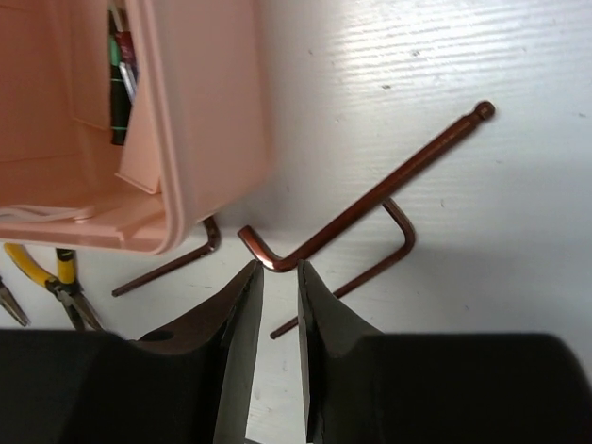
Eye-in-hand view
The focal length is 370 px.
(1) Let me know the depth of the brown hex key at (370, 194). Give it in cm. Roughly is fine.
Solution: 23
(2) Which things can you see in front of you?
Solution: I can see a plastic bin with some items inside, three L-shaped hex keys, and some pliers with yellow and black handles, all on a pale surface.
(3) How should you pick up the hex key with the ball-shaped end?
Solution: I should close my jaws firmly across its long straight shaft, taking care not to catch the thinner key lying beneath it.
(4) Not the pixel distance, the real one: how far is the surface at (40, 35) from the brown hex key at (370, 194)? Give it in cm. Roughly is fine.
Solution: 28
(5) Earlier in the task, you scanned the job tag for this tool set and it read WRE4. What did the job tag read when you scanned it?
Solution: It read WRE4.
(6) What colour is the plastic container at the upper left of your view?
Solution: The container is a light pink or peach colour.
(7) closest to cam between the surface at (216, 379) and the surface at (496, 178)?
Solution: surface at (216, 379)
